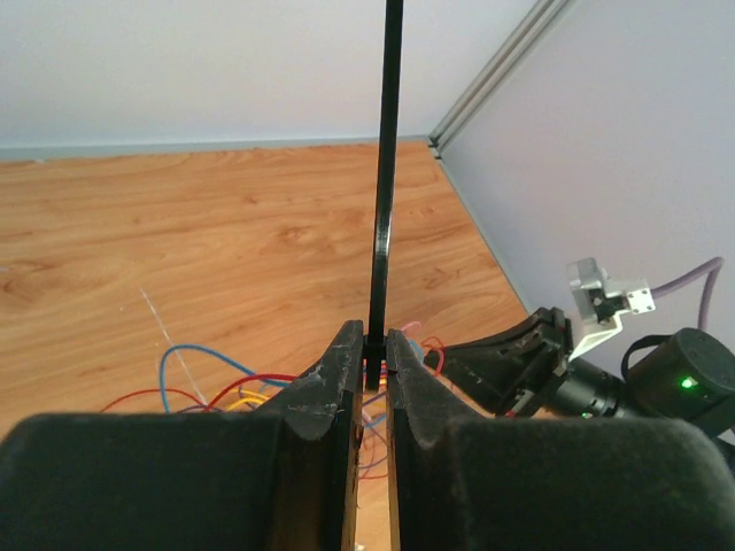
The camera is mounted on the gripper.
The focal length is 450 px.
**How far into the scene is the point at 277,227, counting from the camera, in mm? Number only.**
619

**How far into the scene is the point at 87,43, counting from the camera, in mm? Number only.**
446

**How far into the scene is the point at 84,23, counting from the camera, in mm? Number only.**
429

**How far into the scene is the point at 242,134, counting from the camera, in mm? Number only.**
668

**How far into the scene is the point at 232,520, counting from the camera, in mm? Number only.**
29

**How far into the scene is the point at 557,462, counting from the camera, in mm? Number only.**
32

